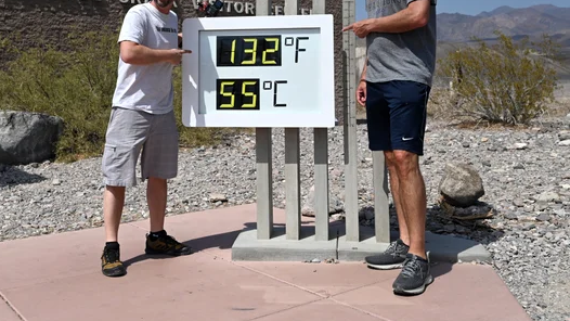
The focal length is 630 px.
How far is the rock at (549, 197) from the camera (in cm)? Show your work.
Opposite edges: (535, 197), (560, 198)
Real size ≈ 22.2 cm
Size in the image = √((560 − 535)² + (198 − 197)²) = 25 px
Distance from the camera = focal length × real size / size in the image = 630 × 22.2 / 25 = 559.4 cm
